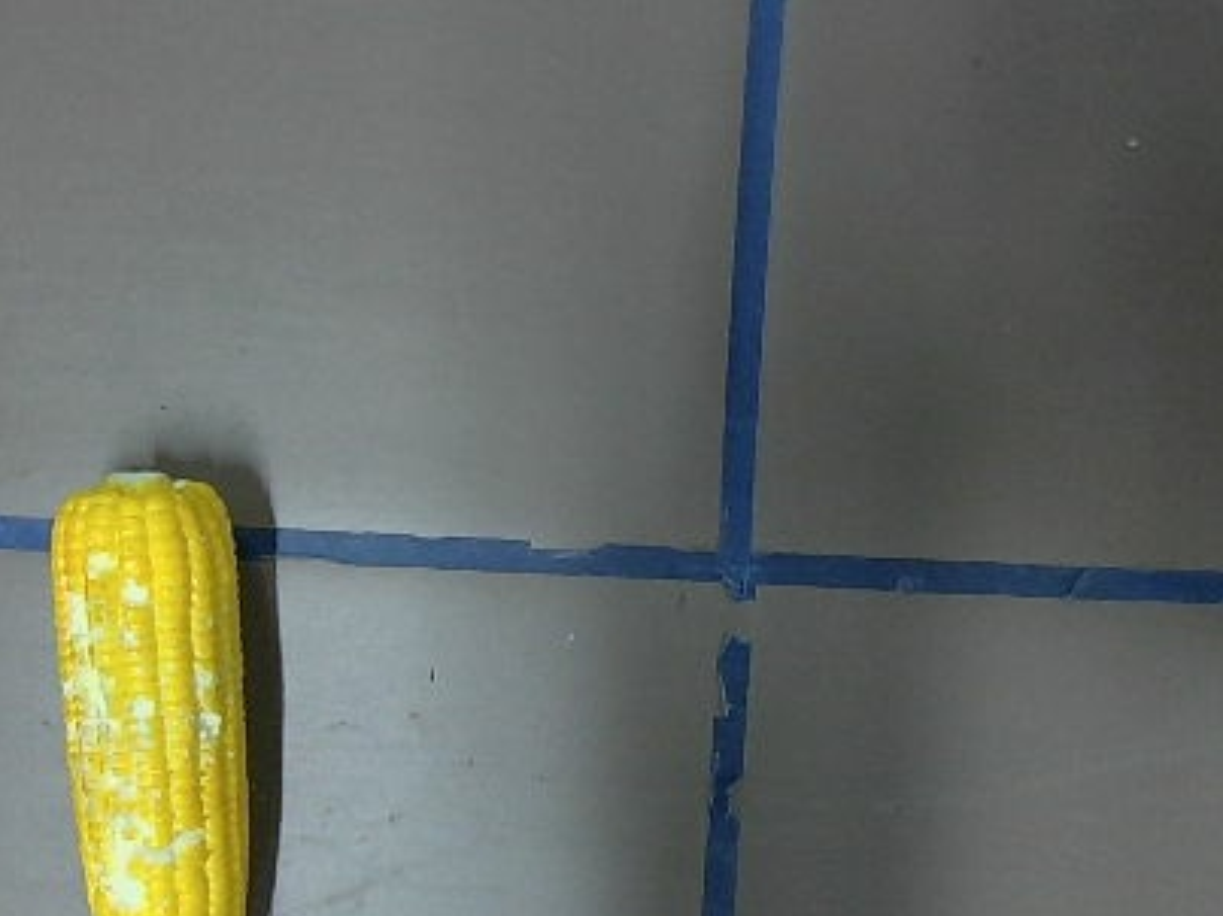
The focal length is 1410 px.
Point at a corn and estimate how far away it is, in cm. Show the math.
Pixel: (144, 559)
Edge pixels: (70, 772), (245, 758)
Apparent span = sqrt((245 - 70)^2 + (772 - 758)^2) = 176 px
Actual span ≈ 4.7 cm
Depth = focal length * actual span / apparent span = 1410 * 4.7 / 176 = 37.7 cm
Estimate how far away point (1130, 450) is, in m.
0.42
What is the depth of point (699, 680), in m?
0.43
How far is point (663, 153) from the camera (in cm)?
41.3
